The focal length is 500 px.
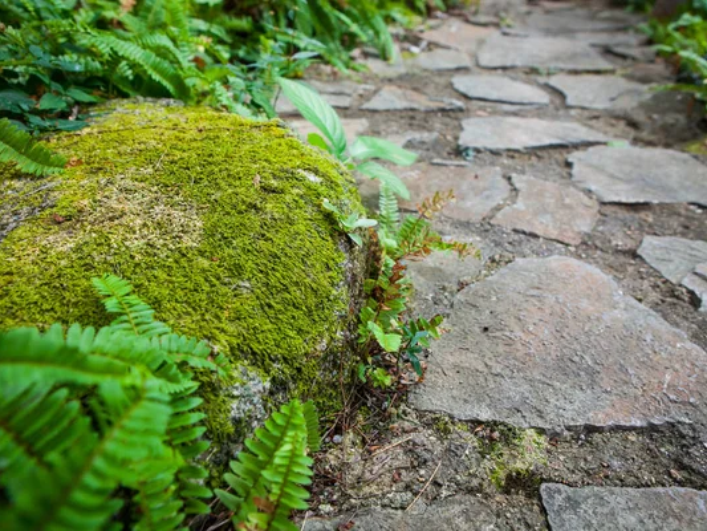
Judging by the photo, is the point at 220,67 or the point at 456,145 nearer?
the point at 220,67

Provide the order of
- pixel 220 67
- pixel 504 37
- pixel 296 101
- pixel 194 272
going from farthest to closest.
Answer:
1. pixel 504 37
2. pixel 220 67
3. pixel 296 101
4. pixel 194 272

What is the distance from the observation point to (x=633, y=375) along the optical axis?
1.74 m

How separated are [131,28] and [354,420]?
2378 mm

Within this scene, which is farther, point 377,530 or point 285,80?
point 285,80

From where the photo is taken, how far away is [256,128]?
6.55ft

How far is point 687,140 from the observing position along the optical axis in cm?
359

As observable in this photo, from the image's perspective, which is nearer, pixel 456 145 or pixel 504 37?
pixel 456 145

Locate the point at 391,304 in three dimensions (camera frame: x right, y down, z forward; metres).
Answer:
(0.13, 0.13, 1.66)

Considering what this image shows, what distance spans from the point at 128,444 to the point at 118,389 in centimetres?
11

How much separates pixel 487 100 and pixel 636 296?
2.39m

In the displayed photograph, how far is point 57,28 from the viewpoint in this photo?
2054 mm

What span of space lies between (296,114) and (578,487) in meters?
2.65

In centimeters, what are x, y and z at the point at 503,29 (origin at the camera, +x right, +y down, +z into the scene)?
(181, -285, 604)

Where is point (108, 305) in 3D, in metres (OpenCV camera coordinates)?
(-0.58, 0.10, 1.15)

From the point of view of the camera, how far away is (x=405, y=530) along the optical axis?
124 centimetres

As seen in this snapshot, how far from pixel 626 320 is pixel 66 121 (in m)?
2.32

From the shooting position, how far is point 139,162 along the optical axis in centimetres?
171

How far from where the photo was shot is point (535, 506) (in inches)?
52.6

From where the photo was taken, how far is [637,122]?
3787 mm

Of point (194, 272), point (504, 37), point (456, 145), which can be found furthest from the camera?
point (504, 37)

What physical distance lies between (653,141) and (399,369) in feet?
9.81

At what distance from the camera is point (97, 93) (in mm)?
2295
